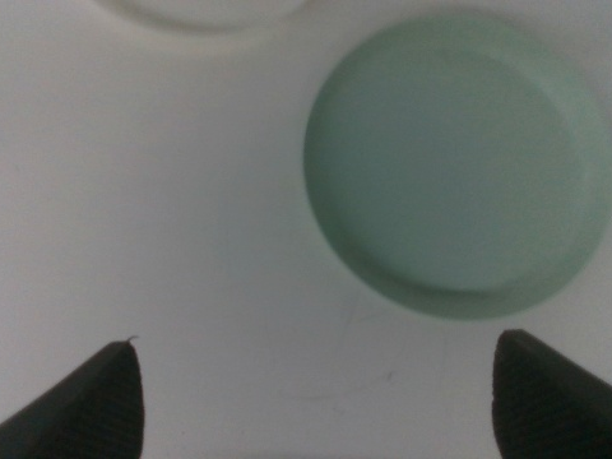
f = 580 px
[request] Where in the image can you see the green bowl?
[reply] column 460, row 162
